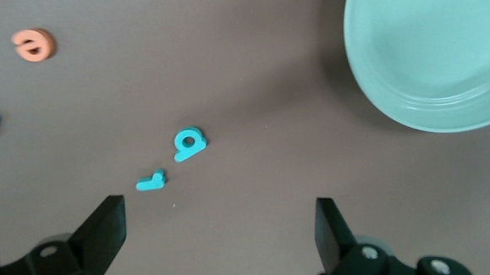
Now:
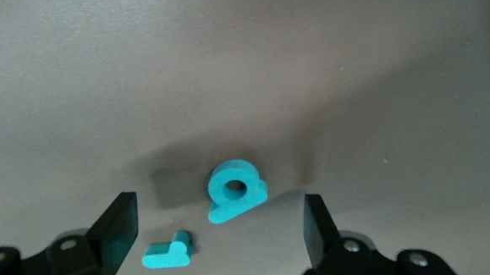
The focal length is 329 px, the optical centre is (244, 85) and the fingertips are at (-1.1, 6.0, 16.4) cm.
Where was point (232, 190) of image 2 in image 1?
[187, 142]
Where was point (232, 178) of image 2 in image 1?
[187, 136]
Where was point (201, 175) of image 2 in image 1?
[170, 135]
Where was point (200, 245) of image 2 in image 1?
[170, 175]
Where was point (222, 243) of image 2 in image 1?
[182, 172]
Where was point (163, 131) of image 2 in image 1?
[150, 111]
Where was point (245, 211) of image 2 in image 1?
[194, 154]
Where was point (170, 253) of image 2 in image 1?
[153, 180]
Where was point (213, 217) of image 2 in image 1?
[177, 158]
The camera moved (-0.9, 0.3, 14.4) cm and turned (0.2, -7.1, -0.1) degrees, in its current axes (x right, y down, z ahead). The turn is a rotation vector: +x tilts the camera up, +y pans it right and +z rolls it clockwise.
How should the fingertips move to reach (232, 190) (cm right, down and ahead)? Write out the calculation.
Same point in image 1: (187, 142)
Lens distortion: small
Without the rotation = (187, 142) rotated by (-0.2, 7.1, 0.1) degrees = (228, 142)
Disparity in y = 142 - 190 = -48 px
Pixels from centre = 142 - 85 = 57 px
Depth = (focal length × move down - pixels from centre × move ahead) / disparity = (329 × 0.3 - 57 × 14.4) / (-48) = (98.7 - 820.8) / (-48) = -722.1 / (-48) = 15.0 cm
Right of the camera = (x - centre x) × depth / focal length = (232 - 244) × 15.0 / 329 = -0.5 cm
Down from the camera = (y - centre y) × depth / focal length = (190 - 85) × 15.0 / 329 = 4.8 cm
Offset = (right, down, depth) - fingertips = (-0.5, 4.8, 15.0) - (-1.1, 6.0, 16.4) = (0.6, -1.2, -1.4) cm
Would closing now pinch that exact spot? maybe
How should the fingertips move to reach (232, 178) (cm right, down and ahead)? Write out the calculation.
Same point in image 1: (187, 136)
Lens distortion: small
Without the rotation = (187, 136) rotated by (-0.2, 7.1, 0.1) degrees = (228, 136)
Disparity in y = 136 - 178 = -42 px
Pixels from centre = 136 - 85 = 51 px
Depth = (focal length × move down - pixels from centre × move ahead) / disparity = (329 × 0.3 - 51 × 14.4) / (-42) = (98.7 - 734.4) / (-42) = -635.7 / (-42) = 15.1 cm
Right of the camera = (x - centre x) × depth / focal length = (232 - 244) × 15.1 / 329 = -0.6 cm
Down from the camera = (y - centre y) × depth / focal length = (178 - 85) × 15.1 / 329 = 4.3 cm
Offset = (right, down, depth) - fingertips = (-0.6, 4.3, 15.1) - (-1.1, 6.0, 16.4) = (0.5, -1.7, -1.3) cm
Would closing now pinch that exact spot? no
